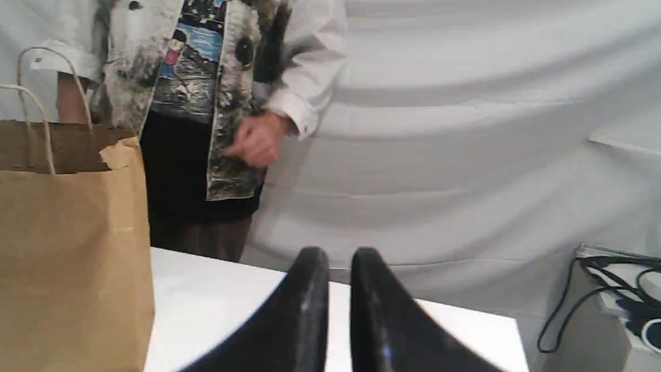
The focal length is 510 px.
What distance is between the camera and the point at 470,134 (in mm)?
1183

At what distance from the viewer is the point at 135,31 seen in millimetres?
811

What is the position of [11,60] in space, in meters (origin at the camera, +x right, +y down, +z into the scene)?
(-0.720, -0.285, 1.158)

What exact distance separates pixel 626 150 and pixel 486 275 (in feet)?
1.520

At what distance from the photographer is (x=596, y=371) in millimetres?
1122

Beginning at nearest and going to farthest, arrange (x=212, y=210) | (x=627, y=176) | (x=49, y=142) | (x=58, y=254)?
(x=58, y=254) < (x=49, y=142) < (x=212, y=210) < (x=627, y=176)

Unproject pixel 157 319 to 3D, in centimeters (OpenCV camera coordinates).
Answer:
(-23.1, 17.8, 69.7)

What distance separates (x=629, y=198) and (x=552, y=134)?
0.889ft

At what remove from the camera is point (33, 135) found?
621mm

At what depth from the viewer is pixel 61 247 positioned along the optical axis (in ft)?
1.629

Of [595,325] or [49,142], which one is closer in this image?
[49,142]

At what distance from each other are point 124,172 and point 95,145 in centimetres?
15.7

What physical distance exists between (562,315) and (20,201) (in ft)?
4.149

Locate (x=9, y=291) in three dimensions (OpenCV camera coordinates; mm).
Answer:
(-307, 100, 502)

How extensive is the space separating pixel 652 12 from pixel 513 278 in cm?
72.4

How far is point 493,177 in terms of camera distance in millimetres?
1249

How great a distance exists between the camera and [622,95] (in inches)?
44.12

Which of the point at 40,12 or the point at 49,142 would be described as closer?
the point at 49,142

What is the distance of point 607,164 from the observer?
4.000ft

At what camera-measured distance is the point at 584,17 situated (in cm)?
104.3

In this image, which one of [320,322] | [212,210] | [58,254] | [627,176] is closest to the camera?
[320,322]

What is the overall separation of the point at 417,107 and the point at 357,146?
171mm

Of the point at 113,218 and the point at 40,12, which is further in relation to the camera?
the point at 40,12
